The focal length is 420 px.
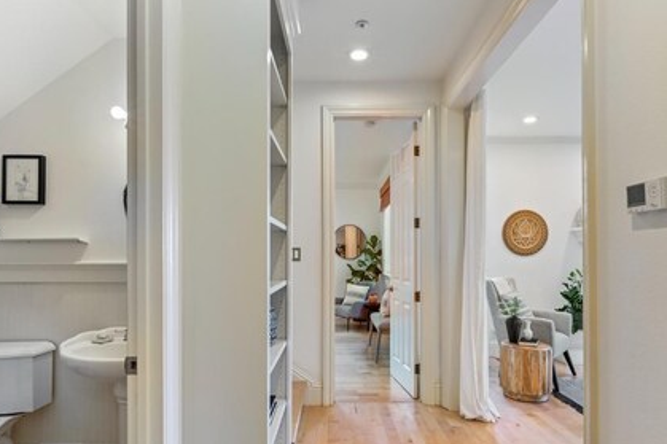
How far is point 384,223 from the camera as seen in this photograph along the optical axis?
764cm

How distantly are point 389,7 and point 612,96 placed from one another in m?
1.47

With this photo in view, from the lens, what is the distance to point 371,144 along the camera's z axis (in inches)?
220

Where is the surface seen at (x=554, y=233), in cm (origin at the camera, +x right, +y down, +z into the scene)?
(270, 16, 525)

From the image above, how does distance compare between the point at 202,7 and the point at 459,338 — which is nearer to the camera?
the point at 202,7

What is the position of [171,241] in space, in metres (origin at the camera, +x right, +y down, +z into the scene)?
(-0.48, 0.06, 1.22)

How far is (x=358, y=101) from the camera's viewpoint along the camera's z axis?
3.50m

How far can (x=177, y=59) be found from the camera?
1.34 meters

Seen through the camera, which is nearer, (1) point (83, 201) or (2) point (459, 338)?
(1) point (83, 201)

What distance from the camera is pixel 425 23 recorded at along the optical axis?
8.79 feet

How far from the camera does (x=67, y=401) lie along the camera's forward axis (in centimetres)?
209

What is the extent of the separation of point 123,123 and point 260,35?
123 centimetres

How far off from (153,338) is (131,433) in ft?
0.89

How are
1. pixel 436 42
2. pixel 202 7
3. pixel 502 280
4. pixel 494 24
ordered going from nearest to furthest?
pixel 202 7 < pixel 494 24 < pixel 436 42 < pixel 502 280

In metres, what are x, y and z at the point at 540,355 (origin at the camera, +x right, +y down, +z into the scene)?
(1.67, 1.09, 3.39)

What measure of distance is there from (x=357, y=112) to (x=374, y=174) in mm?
3955

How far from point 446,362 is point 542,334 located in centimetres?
123

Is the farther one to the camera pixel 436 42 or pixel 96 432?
pixel 436 42

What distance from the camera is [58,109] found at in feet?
7.32

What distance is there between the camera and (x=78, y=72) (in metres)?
2.26

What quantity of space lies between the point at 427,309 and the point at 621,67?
229 cm

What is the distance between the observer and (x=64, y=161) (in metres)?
2.22

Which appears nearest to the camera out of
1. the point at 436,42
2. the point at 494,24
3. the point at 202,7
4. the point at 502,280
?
the point at 202,7
